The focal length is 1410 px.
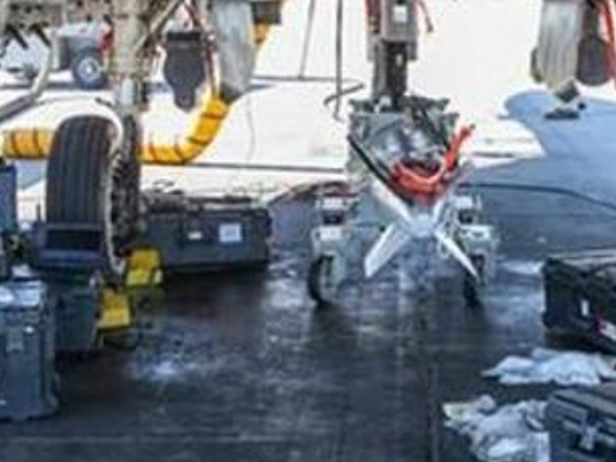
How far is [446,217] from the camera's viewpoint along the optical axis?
7865mm

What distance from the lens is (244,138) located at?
22.4 m

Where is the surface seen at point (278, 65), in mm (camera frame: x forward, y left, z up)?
(40029, 823, 4696)

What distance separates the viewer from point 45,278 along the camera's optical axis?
863 cm

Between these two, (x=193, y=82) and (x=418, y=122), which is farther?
(x=193, y=82)

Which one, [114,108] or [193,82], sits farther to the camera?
[193,82]

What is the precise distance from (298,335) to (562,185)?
27.0 feet

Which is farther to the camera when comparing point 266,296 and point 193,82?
point 193,82

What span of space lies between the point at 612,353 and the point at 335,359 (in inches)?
63.4

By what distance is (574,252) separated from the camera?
1215cm

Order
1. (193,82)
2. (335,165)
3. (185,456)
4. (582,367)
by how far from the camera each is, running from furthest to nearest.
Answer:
(335,165), (193,82), (582,367), (185,456)

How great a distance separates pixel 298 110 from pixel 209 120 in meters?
12.2

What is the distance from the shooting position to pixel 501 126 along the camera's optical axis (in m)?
23.8

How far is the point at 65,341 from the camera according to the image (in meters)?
8.40

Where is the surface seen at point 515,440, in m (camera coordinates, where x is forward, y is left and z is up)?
(6.42, -0.94, -0.95)

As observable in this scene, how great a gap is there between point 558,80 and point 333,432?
12.8 feet

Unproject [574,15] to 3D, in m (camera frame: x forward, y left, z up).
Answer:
(9.49, -1.81, 1.47)

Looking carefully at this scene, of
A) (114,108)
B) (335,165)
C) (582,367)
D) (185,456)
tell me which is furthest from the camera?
(335,165)

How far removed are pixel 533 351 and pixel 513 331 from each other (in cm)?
65

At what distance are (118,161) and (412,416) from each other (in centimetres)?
371

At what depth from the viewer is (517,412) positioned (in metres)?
6.79

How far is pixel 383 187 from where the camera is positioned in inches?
309

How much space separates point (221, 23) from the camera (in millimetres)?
8894
